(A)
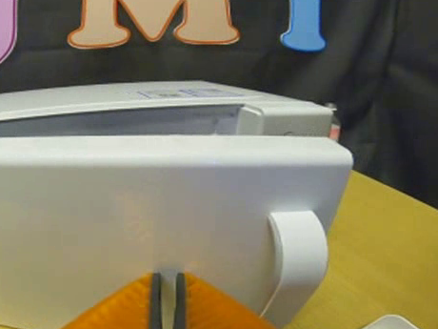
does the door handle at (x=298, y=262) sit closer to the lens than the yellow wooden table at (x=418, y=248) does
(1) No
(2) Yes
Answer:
(2) Yes
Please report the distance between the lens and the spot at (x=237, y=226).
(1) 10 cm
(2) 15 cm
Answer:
(2) 15 cm
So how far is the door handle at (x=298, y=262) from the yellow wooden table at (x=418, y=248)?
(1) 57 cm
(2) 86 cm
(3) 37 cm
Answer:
(3) 37 cm
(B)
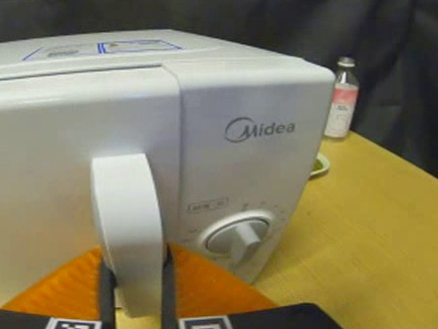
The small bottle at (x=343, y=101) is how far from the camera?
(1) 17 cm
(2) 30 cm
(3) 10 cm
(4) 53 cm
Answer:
(4) 53 cm
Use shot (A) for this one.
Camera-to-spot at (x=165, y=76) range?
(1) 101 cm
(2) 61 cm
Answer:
(2) 61 cm
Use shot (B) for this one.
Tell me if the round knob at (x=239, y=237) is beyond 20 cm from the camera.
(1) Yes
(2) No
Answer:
(2) No
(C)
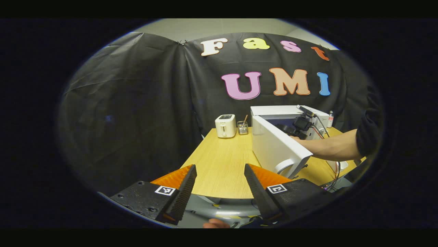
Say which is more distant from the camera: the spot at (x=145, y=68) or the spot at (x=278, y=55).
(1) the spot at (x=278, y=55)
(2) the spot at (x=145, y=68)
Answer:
(1) the spot at (x=278, y=55)
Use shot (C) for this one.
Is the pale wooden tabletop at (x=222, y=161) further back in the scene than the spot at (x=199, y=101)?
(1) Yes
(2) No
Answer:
(2) No
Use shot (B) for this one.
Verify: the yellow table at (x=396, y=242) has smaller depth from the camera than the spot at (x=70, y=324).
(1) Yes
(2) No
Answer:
(2) No
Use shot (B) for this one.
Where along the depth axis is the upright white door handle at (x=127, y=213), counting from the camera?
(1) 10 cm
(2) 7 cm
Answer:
(1) 10 cm
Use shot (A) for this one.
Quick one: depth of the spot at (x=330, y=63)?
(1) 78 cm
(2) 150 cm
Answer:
(1) 78 cm
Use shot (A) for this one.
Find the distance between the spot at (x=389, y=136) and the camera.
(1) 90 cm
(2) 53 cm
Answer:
(1) 90 cm
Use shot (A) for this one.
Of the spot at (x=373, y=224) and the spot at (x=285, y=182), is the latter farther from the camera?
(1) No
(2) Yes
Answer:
(1) No
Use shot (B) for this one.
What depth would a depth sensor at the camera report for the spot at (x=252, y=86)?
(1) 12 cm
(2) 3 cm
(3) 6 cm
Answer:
(1) 12 cm
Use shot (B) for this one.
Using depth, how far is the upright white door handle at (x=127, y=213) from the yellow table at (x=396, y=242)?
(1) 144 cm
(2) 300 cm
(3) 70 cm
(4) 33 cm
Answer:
(4) 33 cm
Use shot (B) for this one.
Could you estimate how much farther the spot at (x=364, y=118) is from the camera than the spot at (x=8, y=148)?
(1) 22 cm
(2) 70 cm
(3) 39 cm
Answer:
(2) 70 cm
